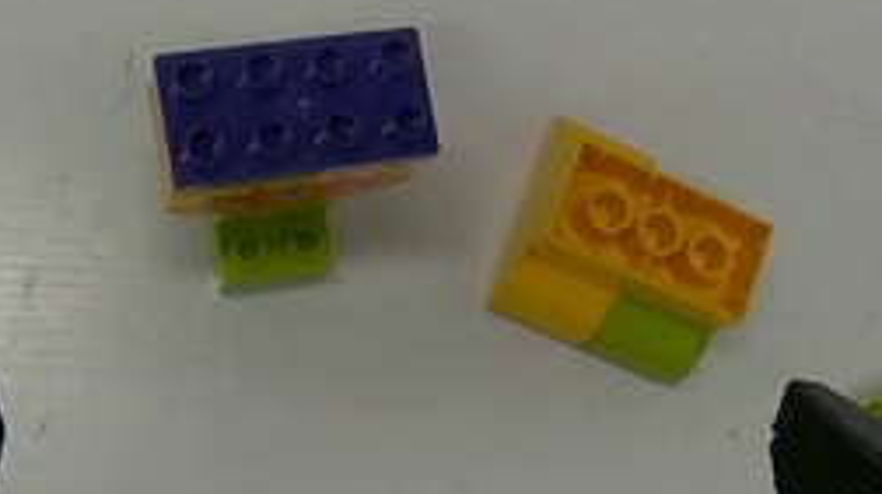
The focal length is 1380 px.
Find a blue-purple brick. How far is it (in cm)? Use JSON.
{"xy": [302, 106], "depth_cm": 31.7}
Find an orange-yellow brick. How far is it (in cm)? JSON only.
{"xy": [631, 239], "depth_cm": 38.5}
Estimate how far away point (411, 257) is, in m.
0.406
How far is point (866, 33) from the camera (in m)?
0.457
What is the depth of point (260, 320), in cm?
39.2
